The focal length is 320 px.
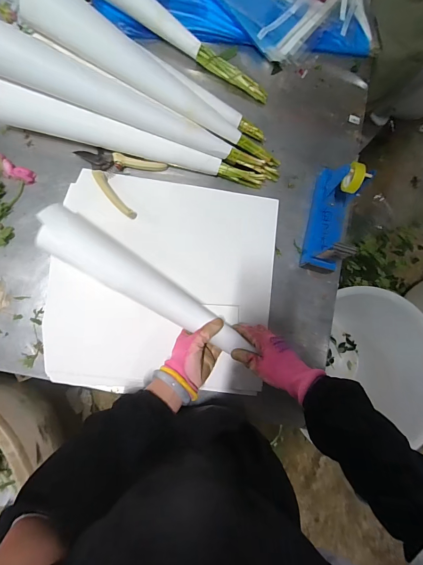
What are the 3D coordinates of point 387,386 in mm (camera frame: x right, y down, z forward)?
(669, 393, 1213)

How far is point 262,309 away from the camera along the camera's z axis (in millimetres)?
594

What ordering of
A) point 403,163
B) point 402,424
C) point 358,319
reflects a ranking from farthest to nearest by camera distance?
point 403,163
point 358,319
point 402,424

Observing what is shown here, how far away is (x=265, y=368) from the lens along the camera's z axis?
1.524 ft

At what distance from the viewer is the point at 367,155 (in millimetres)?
1502

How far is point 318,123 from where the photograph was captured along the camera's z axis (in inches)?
27.12

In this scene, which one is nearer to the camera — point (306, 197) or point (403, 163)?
point (306, 197)

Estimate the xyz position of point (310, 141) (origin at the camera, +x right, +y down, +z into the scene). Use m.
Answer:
(0.210, -0.300, 0.679)

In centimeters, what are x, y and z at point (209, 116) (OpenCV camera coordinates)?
(-0.4, -30.7, 59.0)

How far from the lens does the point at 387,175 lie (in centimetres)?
150.4

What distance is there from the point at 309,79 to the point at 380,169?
0.98 metres

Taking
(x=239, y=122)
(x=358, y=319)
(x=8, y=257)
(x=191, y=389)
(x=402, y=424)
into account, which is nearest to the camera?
(x=191, y=389)

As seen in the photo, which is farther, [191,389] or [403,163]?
[403,163]

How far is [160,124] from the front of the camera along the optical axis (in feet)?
1.85

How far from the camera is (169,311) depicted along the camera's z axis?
52.8 centimetres

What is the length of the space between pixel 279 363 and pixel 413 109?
163.9 centimetres

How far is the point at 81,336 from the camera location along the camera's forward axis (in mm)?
565

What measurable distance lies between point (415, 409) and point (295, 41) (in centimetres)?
116.2

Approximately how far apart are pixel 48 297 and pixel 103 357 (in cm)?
14.4

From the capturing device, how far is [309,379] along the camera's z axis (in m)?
0.43

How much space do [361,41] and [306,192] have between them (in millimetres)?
384

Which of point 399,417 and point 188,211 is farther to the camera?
point 399,417

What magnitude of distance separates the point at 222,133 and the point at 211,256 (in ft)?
0.76
